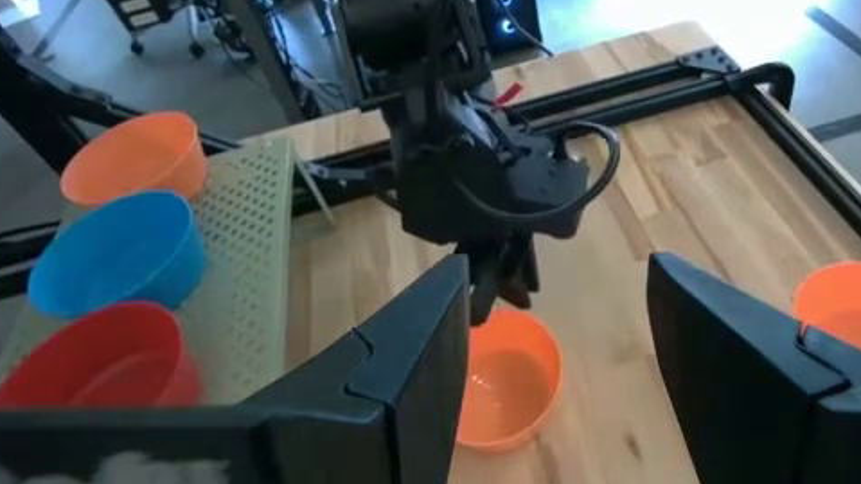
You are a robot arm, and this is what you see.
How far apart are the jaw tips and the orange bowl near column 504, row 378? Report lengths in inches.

Roughly 16.9 inches.

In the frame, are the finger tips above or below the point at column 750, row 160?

Below.

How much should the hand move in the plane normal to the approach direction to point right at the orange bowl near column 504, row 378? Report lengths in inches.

Left 0.9 inches, down 11.0 inches.

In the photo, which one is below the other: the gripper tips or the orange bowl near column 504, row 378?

The orange bowl near column 504, row 378.

